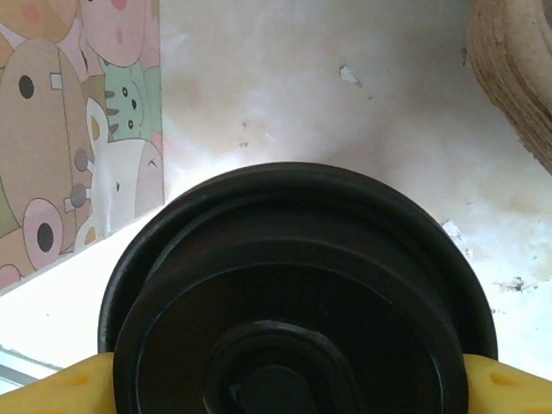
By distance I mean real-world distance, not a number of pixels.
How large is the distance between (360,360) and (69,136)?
0.375 ft

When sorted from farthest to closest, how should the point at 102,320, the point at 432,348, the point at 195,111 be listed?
the point at 195,111
the point at 102,320
the point at 432,348

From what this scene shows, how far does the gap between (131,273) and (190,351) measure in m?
0.024

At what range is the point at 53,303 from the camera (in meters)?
0.246

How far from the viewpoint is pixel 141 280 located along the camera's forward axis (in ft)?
0.327

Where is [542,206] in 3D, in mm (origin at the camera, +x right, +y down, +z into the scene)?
(115, 0, 191)

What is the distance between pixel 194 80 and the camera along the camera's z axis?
0.683 ft

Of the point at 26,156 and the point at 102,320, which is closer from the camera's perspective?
the point at 102,320

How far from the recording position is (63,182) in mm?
143

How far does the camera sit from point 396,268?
7.9cm

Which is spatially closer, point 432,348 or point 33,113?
point 432,348

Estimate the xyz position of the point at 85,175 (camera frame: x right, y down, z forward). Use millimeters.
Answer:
(-65, -11, 155)

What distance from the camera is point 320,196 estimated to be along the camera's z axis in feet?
0.297

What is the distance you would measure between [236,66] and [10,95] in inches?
4.11

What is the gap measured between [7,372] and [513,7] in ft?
0.985

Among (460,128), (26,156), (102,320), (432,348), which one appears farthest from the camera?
(460,128)

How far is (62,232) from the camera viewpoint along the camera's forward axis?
14.3 centimetres

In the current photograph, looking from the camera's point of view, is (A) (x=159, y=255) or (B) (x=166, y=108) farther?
(B) (x=166, y=108)

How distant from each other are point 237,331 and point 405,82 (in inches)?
5.79

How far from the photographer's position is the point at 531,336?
0.202m

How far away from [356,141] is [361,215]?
116 mm

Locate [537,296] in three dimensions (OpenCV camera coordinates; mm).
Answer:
(118, 41, 199)

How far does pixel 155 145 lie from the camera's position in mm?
209
